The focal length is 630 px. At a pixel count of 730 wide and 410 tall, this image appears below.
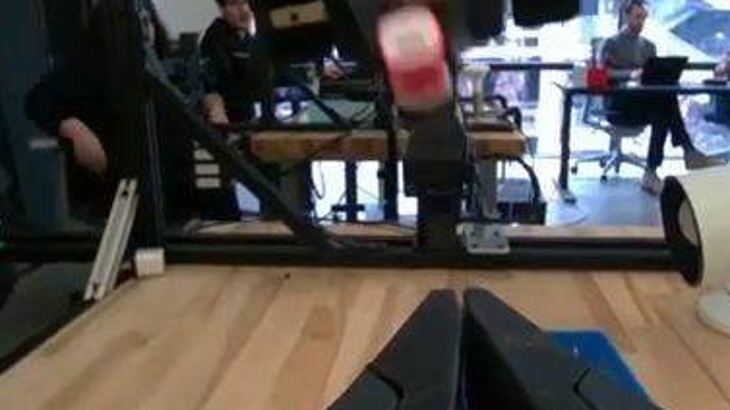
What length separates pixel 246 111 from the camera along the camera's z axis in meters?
1.983

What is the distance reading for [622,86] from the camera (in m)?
3.521

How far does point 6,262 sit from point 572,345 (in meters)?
0.720

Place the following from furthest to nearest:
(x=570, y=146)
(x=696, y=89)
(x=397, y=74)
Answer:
(x=570, y=146) → (x=696, y=89) → (x=397, y=74)

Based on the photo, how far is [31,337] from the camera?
23.97 inches

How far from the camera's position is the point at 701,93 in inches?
136.93

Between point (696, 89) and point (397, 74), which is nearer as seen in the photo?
point (397, 74)

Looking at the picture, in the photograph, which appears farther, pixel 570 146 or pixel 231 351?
pixel 570 146

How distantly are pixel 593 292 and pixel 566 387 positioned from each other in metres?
0.644

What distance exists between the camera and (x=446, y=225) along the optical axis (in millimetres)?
746

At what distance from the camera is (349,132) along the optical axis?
1.750 meters

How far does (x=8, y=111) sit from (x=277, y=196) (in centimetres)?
286.8

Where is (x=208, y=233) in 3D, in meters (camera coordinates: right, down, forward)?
(-0.205, 0.037, 0.847)

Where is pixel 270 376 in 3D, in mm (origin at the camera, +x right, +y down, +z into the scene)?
(-77, 141, 524)

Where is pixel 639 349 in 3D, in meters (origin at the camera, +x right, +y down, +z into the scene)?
(0.244, 0.128, 0.538)

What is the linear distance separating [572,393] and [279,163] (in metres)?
1.780

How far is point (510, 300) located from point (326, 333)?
0.197 metres

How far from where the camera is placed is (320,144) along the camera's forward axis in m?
1.738

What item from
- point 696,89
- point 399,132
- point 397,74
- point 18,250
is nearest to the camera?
point 397,74

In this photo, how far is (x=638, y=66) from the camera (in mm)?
3644

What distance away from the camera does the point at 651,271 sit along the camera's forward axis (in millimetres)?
716

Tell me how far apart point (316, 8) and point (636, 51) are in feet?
12.366
